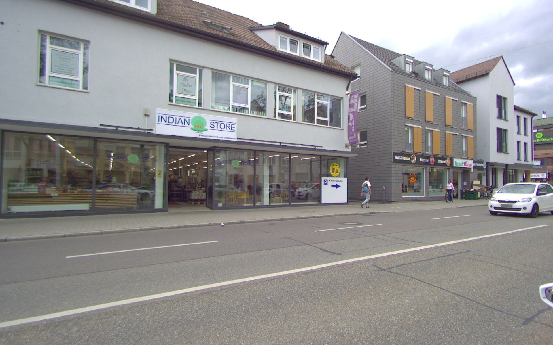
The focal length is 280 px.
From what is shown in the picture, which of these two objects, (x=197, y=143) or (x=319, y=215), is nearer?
(x=319, y=215)

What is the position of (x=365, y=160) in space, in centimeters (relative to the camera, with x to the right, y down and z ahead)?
(664, -105, 2171)

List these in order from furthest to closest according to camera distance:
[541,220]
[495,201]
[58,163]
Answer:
[58,163]
[495,201]
[541,220]

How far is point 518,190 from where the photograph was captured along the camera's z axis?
12.7 metres

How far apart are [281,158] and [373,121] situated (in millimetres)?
7401

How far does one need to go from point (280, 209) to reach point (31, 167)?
36.5ft

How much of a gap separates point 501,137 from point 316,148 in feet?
82.7

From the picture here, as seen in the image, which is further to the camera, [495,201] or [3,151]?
[495,201]

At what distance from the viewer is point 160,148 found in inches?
504

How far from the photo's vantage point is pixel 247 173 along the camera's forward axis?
23.6m

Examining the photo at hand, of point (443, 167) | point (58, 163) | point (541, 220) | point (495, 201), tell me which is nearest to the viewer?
point (541, 220)

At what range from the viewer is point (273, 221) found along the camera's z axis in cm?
1045

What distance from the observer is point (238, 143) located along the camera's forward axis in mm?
13394

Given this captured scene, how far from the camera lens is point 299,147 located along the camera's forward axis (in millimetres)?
14783

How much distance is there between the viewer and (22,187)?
35.0ft

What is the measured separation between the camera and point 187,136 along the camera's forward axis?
11808 mm

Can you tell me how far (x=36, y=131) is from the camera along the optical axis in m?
10.3

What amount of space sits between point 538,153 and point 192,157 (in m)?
75.8

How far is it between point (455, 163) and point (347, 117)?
1257 cm

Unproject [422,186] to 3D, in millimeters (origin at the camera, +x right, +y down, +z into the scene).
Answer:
(11208, 893, 22016)

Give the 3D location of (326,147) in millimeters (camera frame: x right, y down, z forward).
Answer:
(2909, -1573, 17156)

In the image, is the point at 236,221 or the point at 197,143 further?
the point at 197,143

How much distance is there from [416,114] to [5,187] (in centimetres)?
2383
